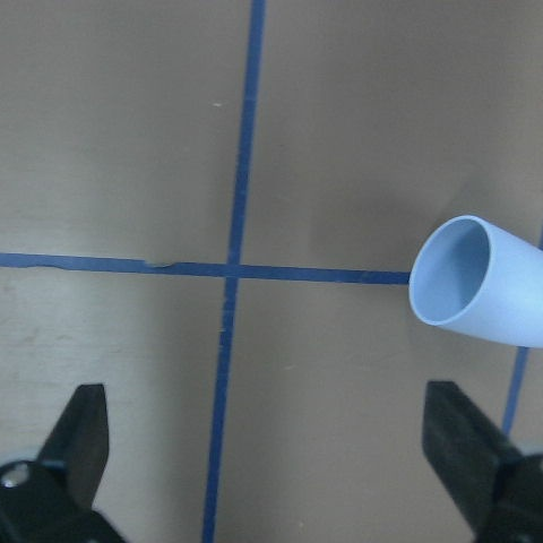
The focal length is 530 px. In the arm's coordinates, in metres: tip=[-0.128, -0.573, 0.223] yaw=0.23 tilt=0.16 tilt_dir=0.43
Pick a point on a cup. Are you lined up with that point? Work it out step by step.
Cup: at (517, 304)
Where the gripper would land: (201, 268)
Offset right in the picture: about 0.194 m
Offset up in the picture: about -0.018 m
Picture right, in the arm's axes = (cos(yaw), sin(yaw)) = (cos(0.23), sin(0.23)) = (0.974, 0.228)
Picture up, in the arm's axes = (-sin(yaw), cos(yaw)) = (-0.228, 0.974)
Move = offset right * picture right + offset up * picture up = 0.194 * (0.974, 0.228) + (-0.018) * (-0.228, 0.974) = (0.193, 0.027) m
New position = tip + move = (-0.128, -0.573) + (0.193, 0.027) = (0.065, -0.546) m
Distance to move = sqrt(0.193^2 + 0.027^2) = 0.195 m
Lined up (within 0.02 m)? 0.195 >= 0.02, so no
